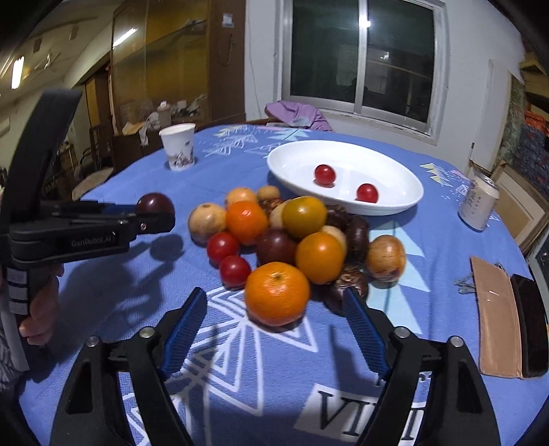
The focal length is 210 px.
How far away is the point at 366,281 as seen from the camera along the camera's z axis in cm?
15.7

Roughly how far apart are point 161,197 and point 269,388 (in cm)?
17.9

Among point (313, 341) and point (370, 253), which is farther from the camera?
point (370, 253)

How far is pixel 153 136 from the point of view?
1123mm

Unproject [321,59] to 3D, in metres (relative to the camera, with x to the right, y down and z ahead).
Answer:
(0.323, -1.231, 1.088)

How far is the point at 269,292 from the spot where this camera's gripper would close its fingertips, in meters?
0.007

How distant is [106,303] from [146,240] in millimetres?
94

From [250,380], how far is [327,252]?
0.340 feet

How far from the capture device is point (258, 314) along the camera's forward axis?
0.447ft

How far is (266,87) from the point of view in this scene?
1.23 meters

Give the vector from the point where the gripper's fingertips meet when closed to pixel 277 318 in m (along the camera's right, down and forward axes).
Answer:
(0.000, 0.019, 0.004)

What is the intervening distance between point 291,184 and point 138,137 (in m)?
1.49

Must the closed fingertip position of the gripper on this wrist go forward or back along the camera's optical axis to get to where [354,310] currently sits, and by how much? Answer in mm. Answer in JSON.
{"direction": "back", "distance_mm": 33}

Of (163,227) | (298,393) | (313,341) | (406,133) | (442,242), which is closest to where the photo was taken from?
(298,393)

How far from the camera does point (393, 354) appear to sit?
2.44 inches

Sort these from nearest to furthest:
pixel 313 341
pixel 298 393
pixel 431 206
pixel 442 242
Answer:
pixel 298 393 → pixel 313 341 → pixel 442 242 → pixel 431 206

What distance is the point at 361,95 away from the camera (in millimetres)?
1127

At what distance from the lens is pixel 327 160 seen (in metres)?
0.39

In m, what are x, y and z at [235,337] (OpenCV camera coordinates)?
(-0.030, 0.076, 0.142)

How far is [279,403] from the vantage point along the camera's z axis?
0.10 m

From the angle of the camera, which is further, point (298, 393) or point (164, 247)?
point (164, 247)

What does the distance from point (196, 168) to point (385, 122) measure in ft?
4.38

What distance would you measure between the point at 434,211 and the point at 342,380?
1.021ft

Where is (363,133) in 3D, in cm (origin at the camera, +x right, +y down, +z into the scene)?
(58.0, -66.5, 120.8)

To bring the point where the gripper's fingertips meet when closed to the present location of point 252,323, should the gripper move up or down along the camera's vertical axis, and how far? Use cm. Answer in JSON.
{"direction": "down", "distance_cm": 3.2}

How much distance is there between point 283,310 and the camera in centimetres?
13.1

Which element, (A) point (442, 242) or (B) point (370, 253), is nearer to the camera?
(B) point (370, 253)
